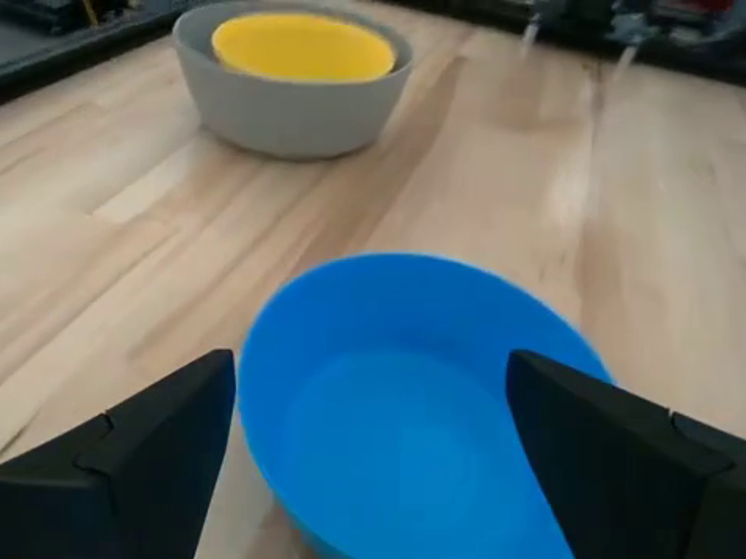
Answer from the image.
to point at the blue bowl at (427, 400) how must the gripper move in left right and up down
I need it in inches. Roughly is fine. Digits only. Count right and up as positive. Answer: 1, -2
Looking down the gripper's axis, how far ahead of the tips is the blue bowl at (427, 400) (inches)? Roughly is fine. Digits only. Answer: 3
